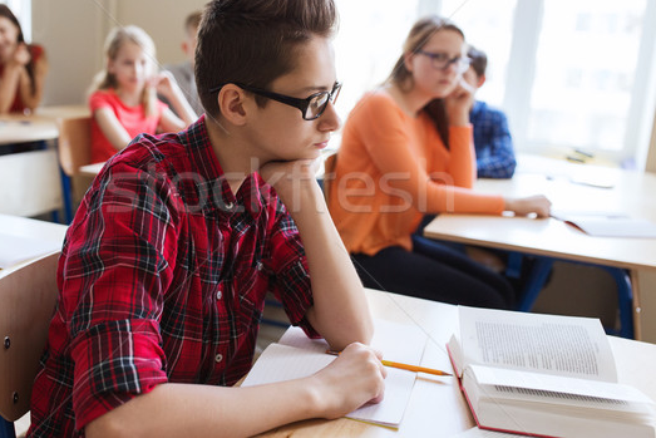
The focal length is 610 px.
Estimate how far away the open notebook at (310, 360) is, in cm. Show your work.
Endpoints: (261, 352), (411, 396)
True size ≈ 24.9 cm
Size in the image = √((411 − 261)² + (396 − 352)²) = 156 px
Depth = focal length × true size ÷ size in the image = 610 × 24.9 ÷ 156 = 97.4 cm
